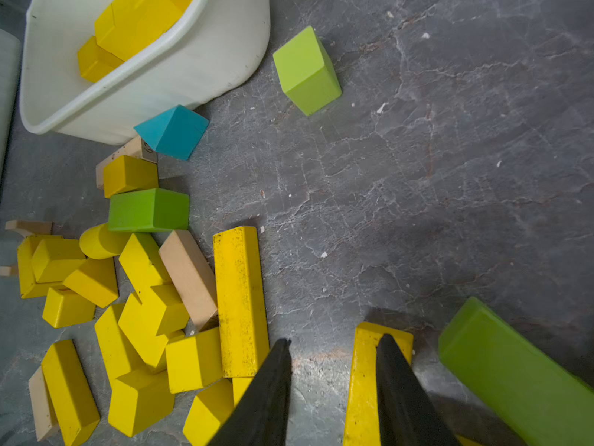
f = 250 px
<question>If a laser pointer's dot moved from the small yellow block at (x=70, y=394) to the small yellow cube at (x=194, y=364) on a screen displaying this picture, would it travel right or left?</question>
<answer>right</answer>
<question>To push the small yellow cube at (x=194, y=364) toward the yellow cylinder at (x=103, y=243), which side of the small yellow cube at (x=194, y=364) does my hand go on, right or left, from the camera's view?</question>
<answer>right</answer>
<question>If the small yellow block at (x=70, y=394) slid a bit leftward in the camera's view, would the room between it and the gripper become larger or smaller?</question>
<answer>larger</answer>
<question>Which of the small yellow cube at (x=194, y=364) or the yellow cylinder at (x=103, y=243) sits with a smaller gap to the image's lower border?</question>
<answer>the small yellow cube</answer>
